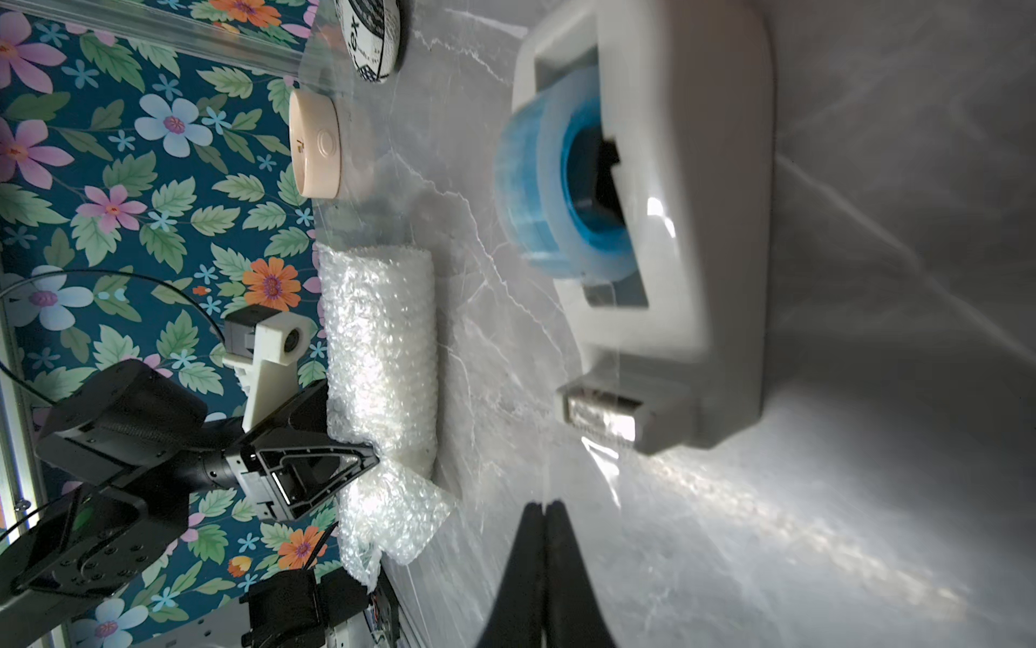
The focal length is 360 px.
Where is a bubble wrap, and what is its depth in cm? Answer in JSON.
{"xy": [379, 282], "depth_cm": 22.5}
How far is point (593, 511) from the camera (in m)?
0.170
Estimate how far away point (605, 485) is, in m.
0.162
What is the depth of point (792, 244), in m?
0.099
